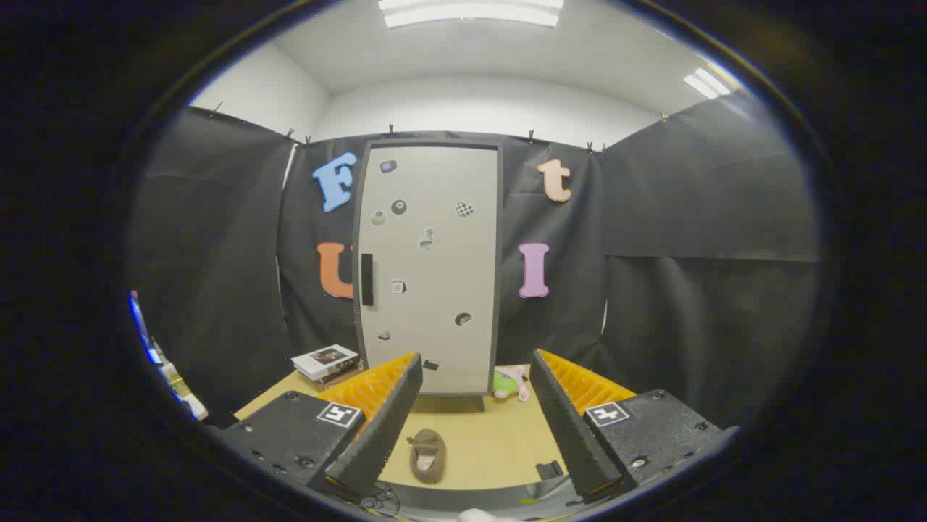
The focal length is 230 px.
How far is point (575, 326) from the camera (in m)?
1.136
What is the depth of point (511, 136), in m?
1.133
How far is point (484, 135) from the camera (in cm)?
112.5
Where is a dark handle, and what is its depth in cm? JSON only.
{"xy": [367, 278], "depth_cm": 57.3}
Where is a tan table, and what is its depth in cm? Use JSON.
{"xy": [500, 435], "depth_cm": 51.2}
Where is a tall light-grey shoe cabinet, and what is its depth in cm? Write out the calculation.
Location: (429, 268)
Endpoints: (357, 266), (495, 271)
Apparent size = √((495 − 357)² + (271 − 266)²) = 138 px
Physical size ≈ 36.6 cm
Depth = focal length × physical size / apparent size = 230 × 36.6 / 138 = 61.0 cm
